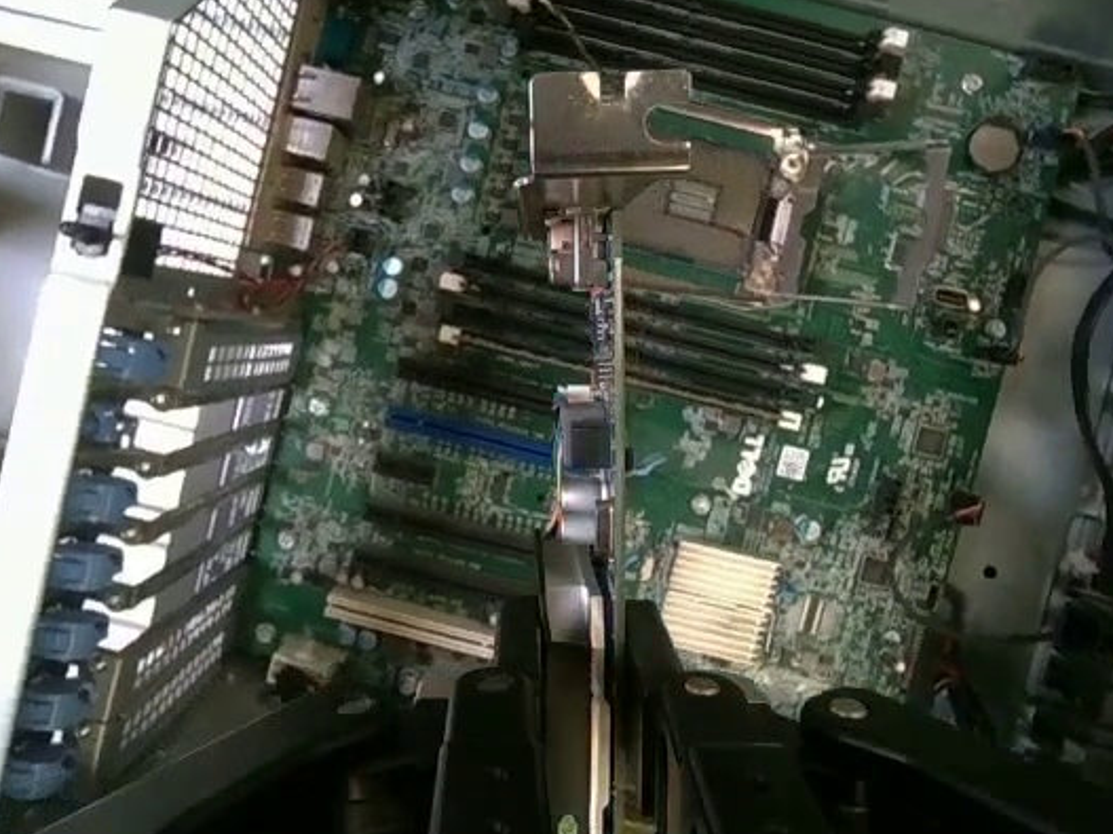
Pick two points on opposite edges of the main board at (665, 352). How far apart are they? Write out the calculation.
Physical size ~ 28.7 cm
Endpoints: (305, 284), (992, 415)
Size in the image = sqrt((992 - 305)**2 + (415 - 284)**2) = 699 px
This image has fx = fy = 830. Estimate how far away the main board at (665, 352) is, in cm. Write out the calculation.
Depth = focal length * physical size / size in the image = 830 * 28.7 / 699 = 34.1 cm
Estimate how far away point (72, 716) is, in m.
0.235
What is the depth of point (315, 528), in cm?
35.2
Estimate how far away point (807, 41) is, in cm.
33.3
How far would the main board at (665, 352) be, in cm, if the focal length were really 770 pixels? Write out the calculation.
Depth = focal length * physical size / size in the image = 770 * 28.7 / 699 = 31.6 cm
